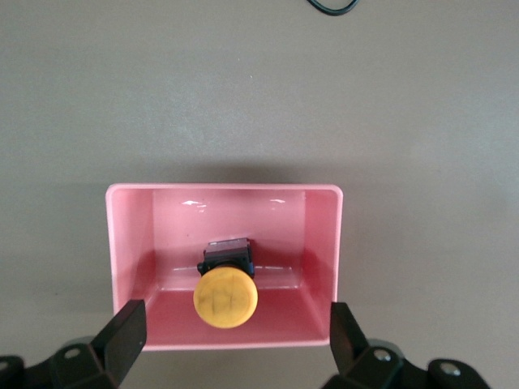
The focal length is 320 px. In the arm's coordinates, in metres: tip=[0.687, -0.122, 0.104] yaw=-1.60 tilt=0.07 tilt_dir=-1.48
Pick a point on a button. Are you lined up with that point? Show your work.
Button: at (225, 297)
Where the gripper would land: (240, 289)
Error right in the image: about -0.009 m
Error up in the image: about -0.004 m
Image right, in the arm's axes = (cos(yaw), sin(yaw)) = (cos(-1.60), sin(-1.60)) = (-0.029, -1.000)
Image up, in the arm's axes = (-sin(yaw), cos(yaw)) = (1.000, -0.029)
Move = error right * image right + error up * image up = -0.009 * (-0.029, -1.000) + (-0.004) * (1.000, -0.029) = (-0.004, 0.009) m
Goal = tip + move = (0.687, -0.122) + (-0.004, 0.009) = (0.683, -0.113) m
Distance to move = sqrt((-0.004)^2 + 0.009^2) = 0.010 m
Lined up (within 0.02 m)? 0.010 < 0.02, so yes
